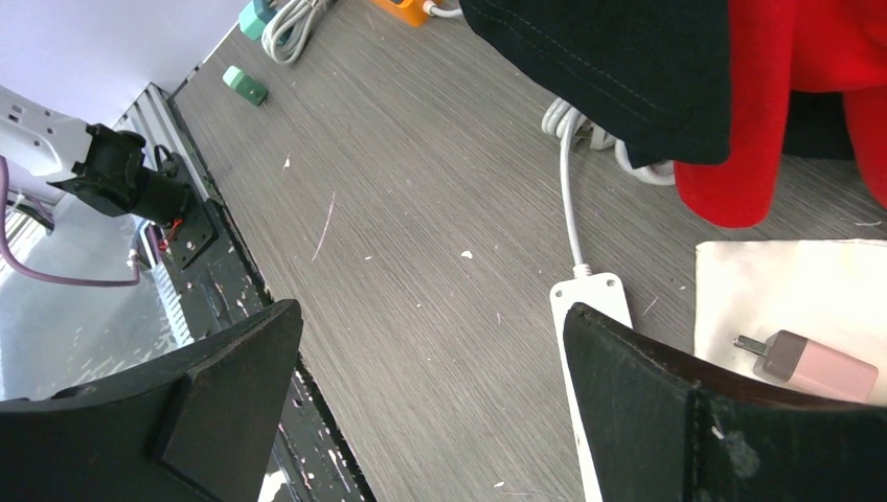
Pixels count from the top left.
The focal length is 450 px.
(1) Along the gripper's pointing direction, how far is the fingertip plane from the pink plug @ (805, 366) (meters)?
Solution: 0.027 m
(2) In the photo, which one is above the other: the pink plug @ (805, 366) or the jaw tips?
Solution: The jaw tips
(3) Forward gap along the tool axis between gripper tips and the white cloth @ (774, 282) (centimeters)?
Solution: 8.6 cm
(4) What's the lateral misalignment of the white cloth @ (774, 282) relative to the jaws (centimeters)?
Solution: 21.6 cm right
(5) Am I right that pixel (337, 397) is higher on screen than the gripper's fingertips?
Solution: No
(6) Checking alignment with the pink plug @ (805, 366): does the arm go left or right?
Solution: Right
